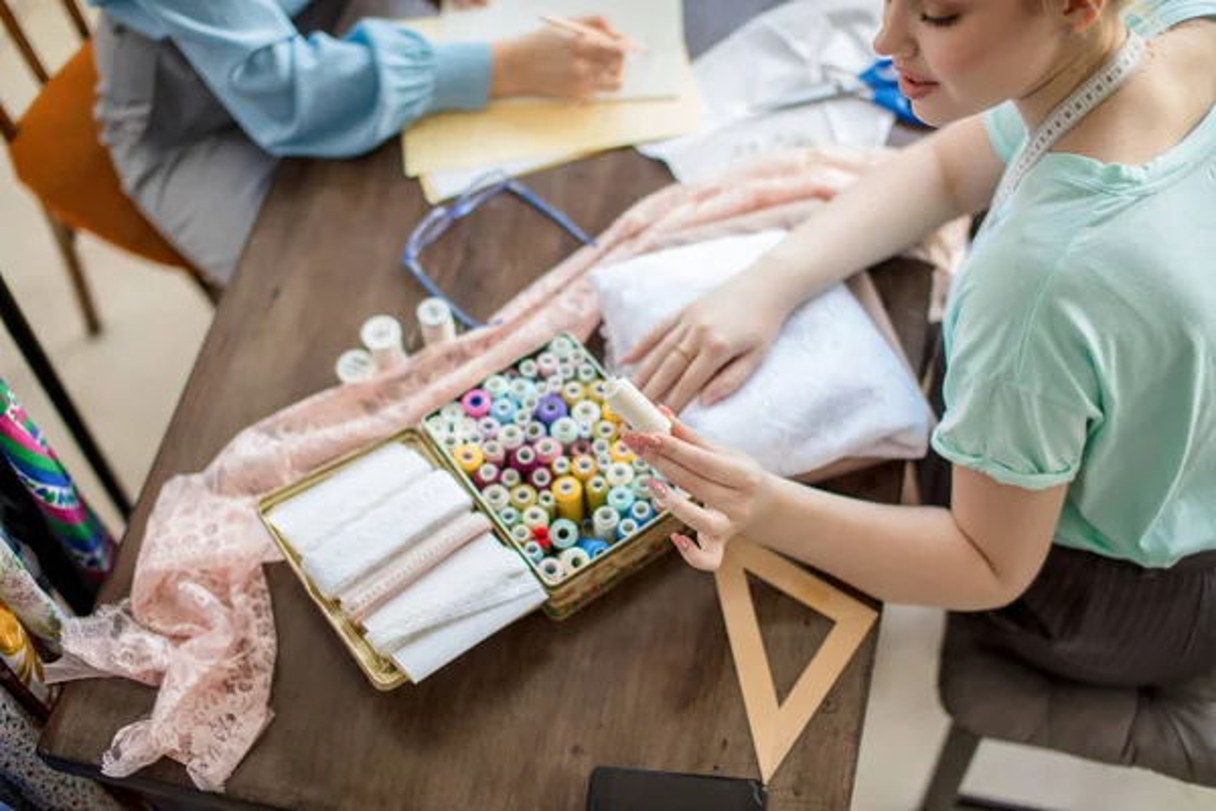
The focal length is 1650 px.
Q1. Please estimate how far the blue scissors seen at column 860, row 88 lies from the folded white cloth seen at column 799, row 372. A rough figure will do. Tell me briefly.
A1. About 0.5 metres.

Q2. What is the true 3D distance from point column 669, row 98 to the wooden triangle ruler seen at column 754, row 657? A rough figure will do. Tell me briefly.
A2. I'd say 0.8 metres.

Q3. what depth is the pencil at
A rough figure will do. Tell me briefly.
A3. That's 2.1 metres.

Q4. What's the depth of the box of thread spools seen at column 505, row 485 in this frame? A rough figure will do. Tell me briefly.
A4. Estimated at 1.7 metres.

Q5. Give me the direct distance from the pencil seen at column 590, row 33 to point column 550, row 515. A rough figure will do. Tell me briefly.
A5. Roughly 0.7 metres.

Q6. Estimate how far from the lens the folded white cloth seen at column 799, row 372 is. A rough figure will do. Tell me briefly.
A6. Approximately 1.8 metres.

